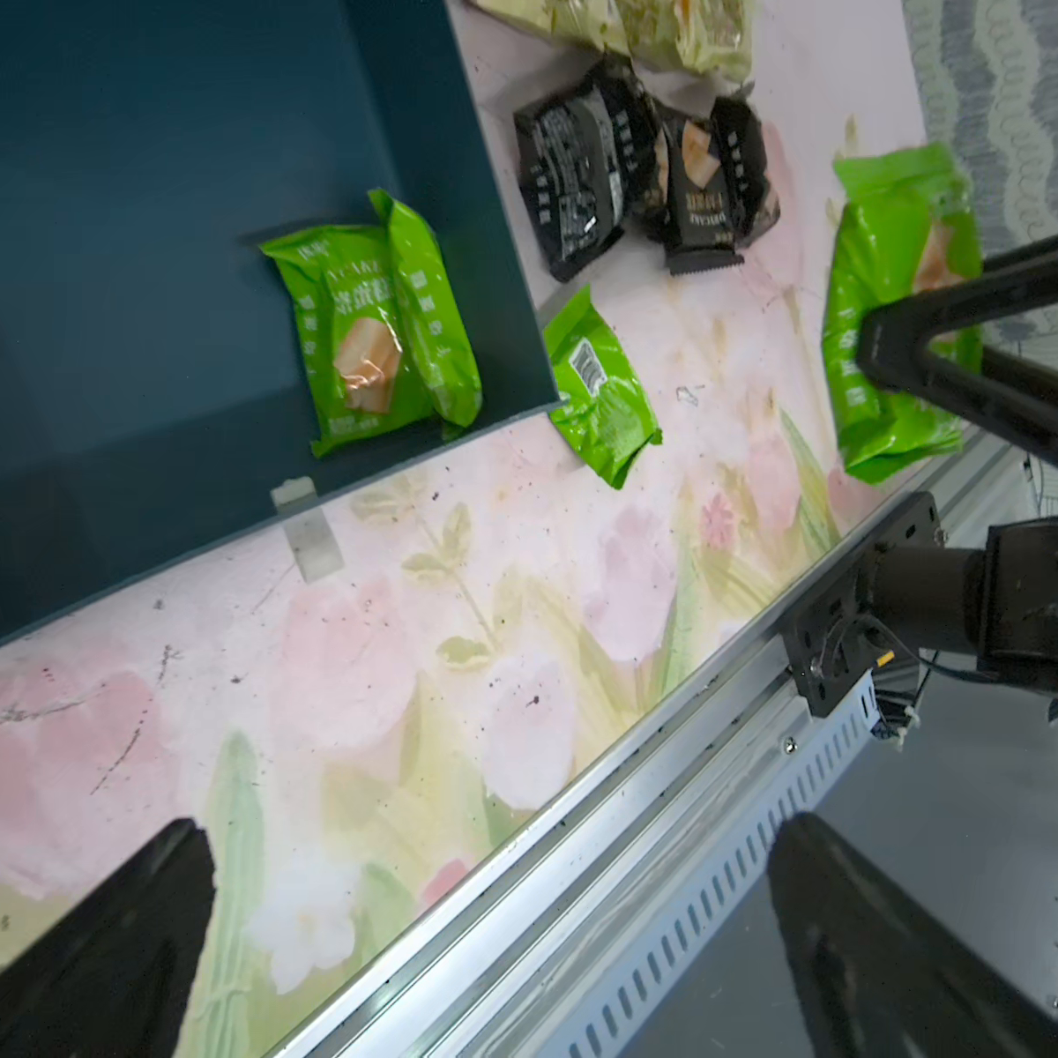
what depth is the black packet at [584, 134] at
In m, please. Number only.
0.253
what depth is the green cookie packet at [607, 424] at
In m, please. Number only.
0.274
Would the green cookie packet at [607, 424] go between two walls 0.08 meters apart?
Yes.
How wide is the black packet at [584, 134] where the fingers would close on it? In m, please. Number only.
0.071
